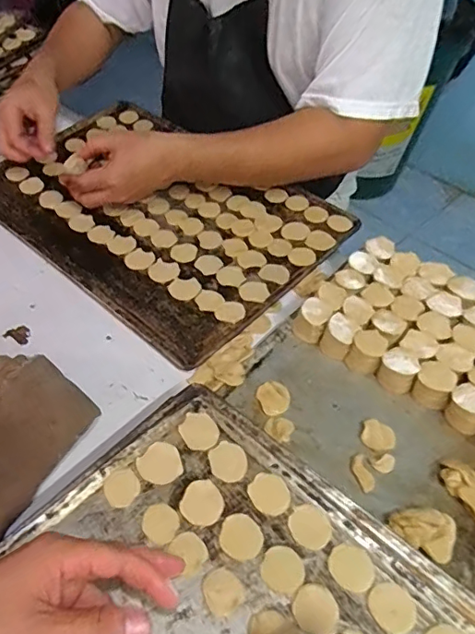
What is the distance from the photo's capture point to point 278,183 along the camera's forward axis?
2.335ft

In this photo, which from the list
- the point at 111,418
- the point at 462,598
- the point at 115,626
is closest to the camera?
the point at 115,626

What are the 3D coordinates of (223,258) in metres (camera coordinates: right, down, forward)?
(-0.023, -0.070, 0.652)

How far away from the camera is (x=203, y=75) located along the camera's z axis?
0.739 m

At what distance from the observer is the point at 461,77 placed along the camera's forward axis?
7.074 feet

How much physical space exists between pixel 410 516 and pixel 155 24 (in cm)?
75.9

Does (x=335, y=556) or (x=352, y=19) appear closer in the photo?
(x=335, y=556)

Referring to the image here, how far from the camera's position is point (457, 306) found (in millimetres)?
596

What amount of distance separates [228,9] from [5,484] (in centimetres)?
63.3

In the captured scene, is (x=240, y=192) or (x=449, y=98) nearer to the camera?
(x=240, y=192)

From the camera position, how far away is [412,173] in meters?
2.355

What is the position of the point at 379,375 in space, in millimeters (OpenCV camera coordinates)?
(137, 62, 562)

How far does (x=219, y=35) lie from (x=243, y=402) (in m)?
0.480

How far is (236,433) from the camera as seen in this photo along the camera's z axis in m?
0.455

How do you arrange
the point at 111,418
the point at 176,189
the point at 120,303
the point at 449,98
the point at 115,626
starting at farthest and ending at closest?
the point at 449,98 → the point at 176,189 → the point at 120,303 → the point at 111,418 → the point at 115,626

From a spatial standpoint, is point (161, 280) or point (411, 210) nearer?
point (161, 280)

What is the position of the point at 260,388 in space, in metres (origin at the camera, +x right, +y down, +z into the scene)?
(0.018, 0.074, 0.531)

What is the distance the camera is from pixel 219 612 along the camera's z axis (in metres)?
0.359

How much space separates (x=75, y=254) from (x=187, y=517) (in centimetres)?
36.3

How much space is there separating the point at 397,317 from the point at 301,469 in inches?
8.55

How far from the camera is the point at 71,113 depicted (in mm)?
833

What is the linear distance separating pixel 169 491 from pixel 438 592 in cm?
20.4

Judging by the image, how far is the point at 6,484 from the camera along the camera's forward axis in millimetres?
403
